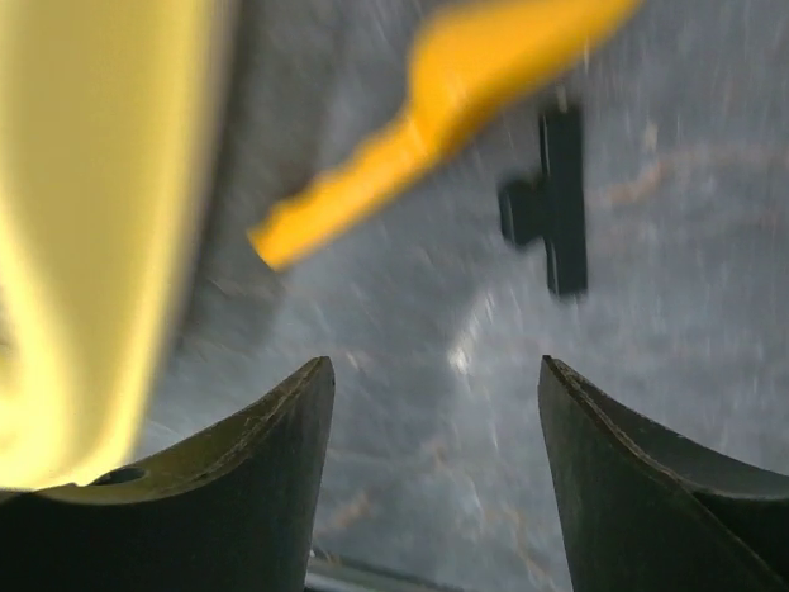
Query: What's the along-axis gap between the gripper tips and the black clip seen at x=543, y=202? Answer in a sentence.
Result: In the pointing direction, the distance still to close between the jaws and the black clip seen at x=543, y=202 is 13.9 cm.
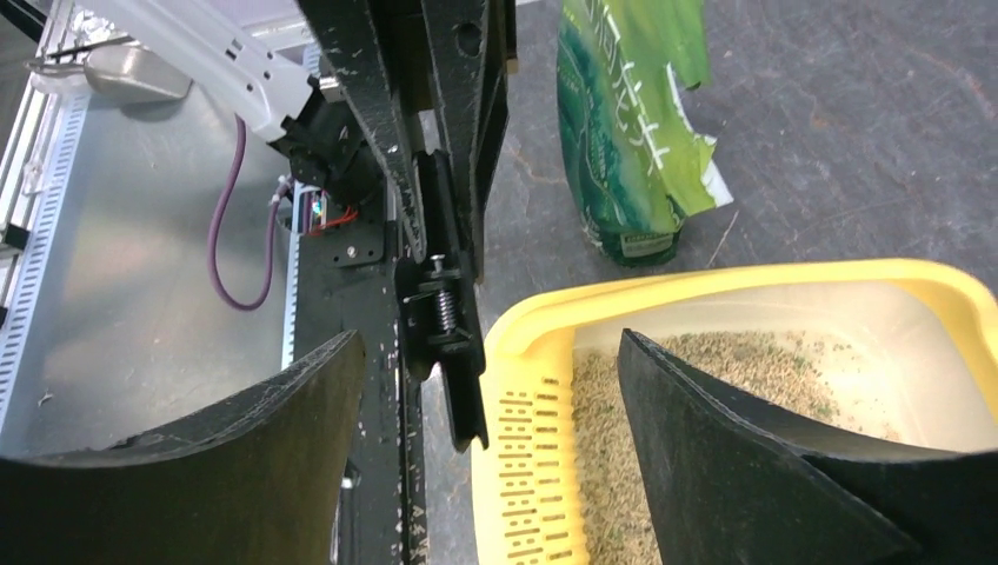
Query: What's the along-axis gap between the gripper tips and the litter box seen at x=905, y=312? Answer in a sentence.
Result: In the pointing direction, the distance still to close between the jaws and the litter box seen at x=905, y=312 is 13.1 cm.
